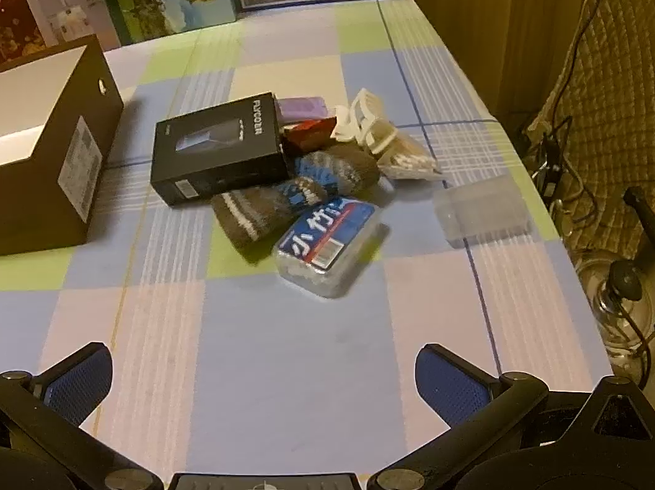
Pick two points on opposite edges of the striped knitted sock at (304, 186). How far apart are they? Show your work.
Physical size ~ 14.4 cm
Opposite edges: (221, 225), (372, 156)
Size in the image = sqrt((372 - 221)**2 + (225 - 156)**2) = 166 px
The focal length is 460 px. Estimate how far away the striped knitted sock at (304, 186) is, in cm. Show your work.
Distance from the camera = focal length * physical size / size in the image = 460 * 14.4 / 166 = 39.9 cm
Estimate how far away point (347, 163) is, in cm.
38.6
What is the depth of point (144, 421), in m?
0.312
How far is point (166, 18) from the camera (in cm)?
69.7
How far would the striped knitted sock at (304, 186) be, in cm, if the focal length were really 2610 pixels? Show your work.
Distance from the camera = focal length * physical size / size in the image = 2610 * 14.4 / 166 = 226.4 cm
